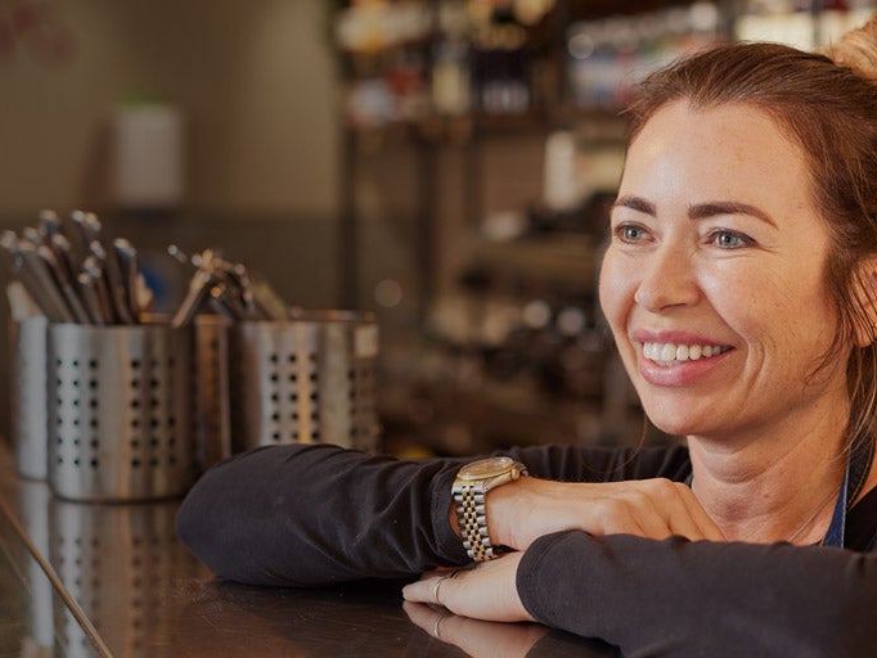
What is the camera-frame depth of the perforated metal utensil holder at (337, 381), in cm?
185.2
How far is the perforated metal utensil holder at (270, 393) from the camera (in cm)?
184.1
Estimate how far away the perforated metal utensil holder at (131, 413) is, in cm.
184.9
